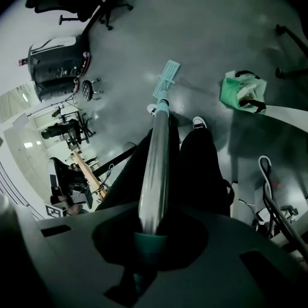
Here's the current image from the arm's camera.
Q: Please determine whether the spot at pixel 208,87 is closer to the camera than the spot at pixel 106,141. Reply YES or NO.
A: YES
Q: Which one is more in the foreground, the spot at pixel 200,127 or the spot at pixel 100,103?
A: the spot at pixel 200,127
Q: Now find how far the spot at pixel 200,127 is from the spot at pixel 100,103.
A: 162.4 centimetres
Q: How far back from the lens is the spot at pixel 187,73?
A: 54.8 centimetres
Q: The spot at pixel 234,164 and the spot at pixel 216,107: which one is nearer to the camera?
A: the spot at pixel 216,107
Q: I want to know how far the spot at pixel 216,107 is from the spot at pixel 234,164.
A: 52.3 centimetres
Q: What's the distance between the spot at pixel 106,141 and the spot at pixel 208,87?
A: 200.9 centimetres
